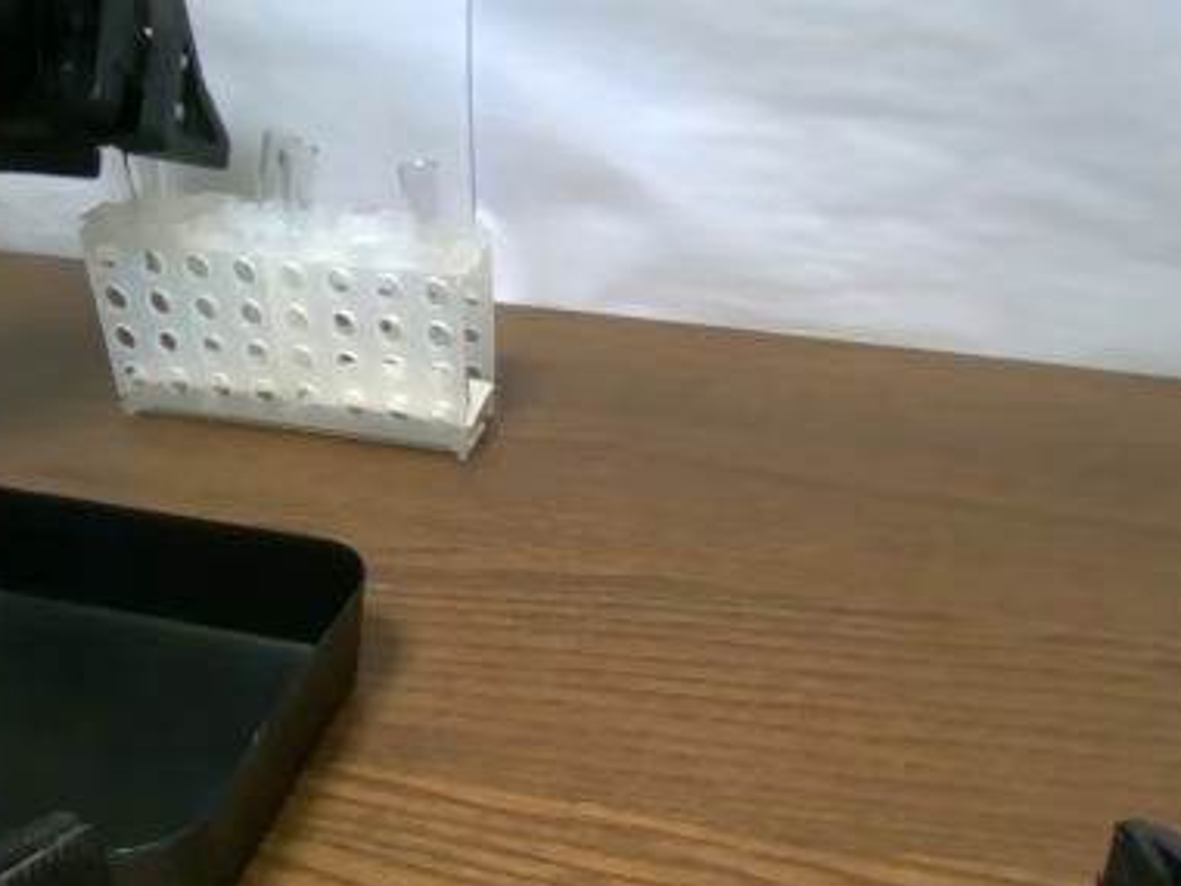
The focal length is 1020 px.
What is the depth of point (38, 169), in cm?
41.9
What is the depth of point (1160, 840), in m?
0.089
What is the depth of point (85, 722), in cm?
32.6
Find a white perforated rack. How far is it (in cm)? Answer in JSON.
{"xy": [299, 315], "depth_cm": 43.7}
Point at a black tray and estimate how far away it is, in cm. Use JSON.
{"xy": [7, 654], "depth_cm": 34.9}
